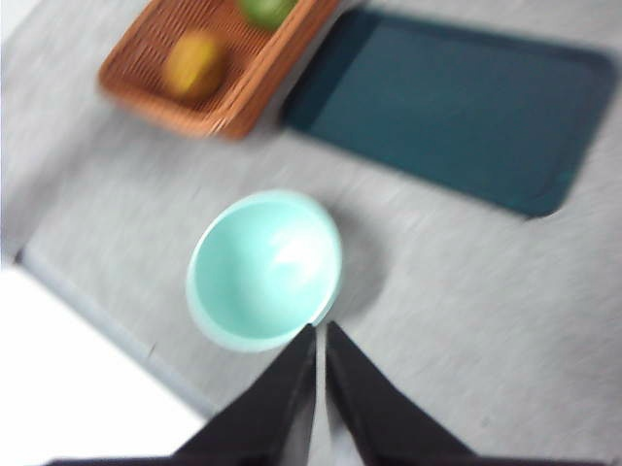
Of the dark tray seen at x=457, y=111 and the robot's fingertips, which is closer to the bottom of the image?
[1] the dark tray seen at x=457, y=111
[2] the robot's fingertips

2

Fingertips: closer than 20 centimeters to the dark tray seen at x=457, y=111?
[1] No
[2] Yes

1

